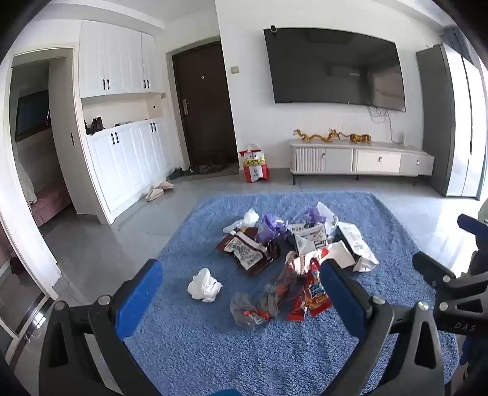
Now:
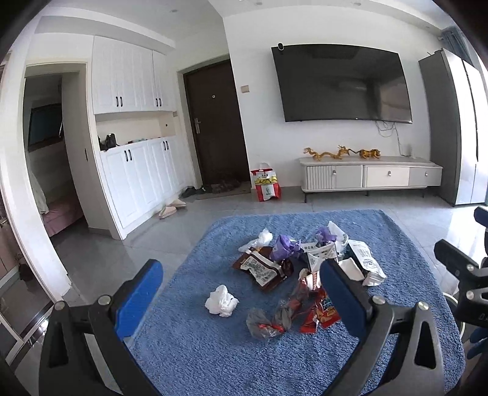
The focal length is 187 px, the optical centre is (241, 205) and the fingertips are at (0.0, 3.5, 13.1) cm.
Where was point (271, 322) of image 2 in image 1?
[256, 309]
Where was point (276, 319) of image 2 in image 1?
[262, 305]
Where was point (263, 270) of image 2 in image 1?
[248, 252]
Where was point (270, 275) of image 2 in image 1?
[256, 258]
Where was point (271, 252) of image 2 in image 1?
[257, 233]
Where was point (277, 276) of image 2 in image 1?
[263, 259]
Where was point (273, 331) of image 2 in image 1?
[258, 318]
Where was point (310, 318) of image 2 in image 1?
[298, 304]
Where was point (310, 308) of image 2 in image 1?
[298, 293]
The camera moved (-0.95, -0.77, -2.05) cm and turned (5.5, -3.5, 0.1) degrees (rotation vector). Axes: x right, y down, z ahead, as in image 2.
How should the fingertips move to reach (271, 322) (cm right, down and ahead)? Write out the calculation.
In image 1: (256, 309)
Lens distortion: too large to triangulate
Estimated depth ≈ 24.6 cm
Right of the camera ≈ 4.6 cm
Down from the camera ≈ 18.2 cm
Offset = (right, down, depth) − fingertips = (4.6, 18.2, 24.6) − (0.0, 3.5, 13.1) = (4.6, 14.7, 11.5) cm
Between the fingers? no
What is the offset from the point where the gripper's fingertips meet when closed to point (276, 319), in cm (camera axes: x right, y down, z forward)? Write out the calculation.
In image 1: (262, 305)
Lens distortion: too large to triangulate
Estimated depth ≈ 24.1 cm
Right of the camera ≈ 5.3 cm
Down from the camera ≈ 17.2 cm
Offset = (right, down, depth) − fingertips = (5.3, 17.2, 24.1) − (0.0, 3.5, 13.1) = (5.3, 13.7, 11.0) cm
Between the fingers? no
